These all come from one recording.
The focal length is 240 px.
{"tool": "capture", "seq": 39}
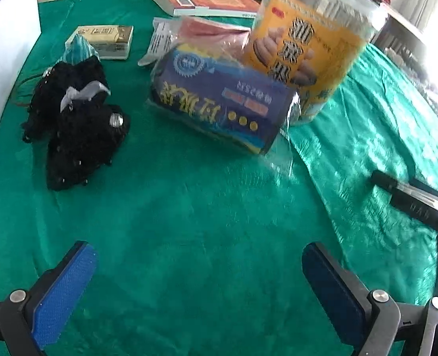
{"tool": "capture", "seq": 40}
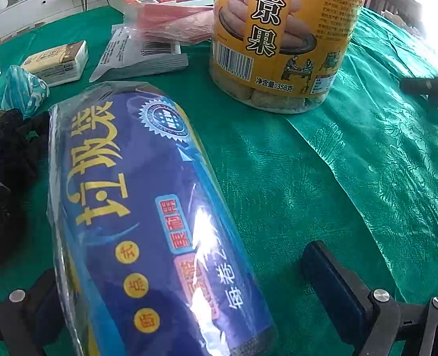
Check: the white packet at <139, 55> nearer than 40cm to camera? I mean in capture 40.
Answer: yes
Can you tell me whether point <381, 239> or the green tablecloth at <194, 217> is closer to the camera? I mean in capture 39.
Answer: the green tablecloth at <194, 217>
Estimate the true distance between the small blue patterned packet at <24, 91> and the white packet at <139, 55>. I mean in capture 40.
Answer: 10.5cm
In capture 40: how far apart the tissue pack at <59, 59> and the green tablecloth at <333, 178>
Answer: 24.3cm
